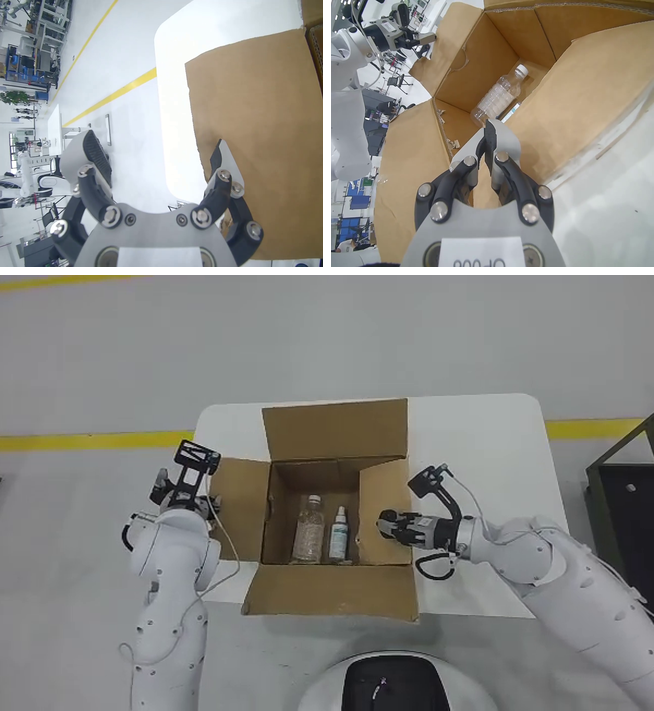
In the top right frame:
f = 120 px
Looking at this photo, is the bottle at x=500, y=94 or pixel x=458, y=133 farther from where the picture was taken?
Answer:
the bottle at x=500, y=94
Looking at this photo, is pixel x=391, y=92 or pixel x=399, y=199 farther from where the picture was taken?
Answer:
pixel x=391, y=92
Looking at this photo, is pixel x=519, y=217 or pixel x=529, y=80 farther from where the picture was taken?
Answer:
pixel x=529, y=80
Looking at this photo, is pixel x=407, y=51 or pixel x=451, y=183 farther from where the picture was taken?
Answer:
pixel x=407, y=51
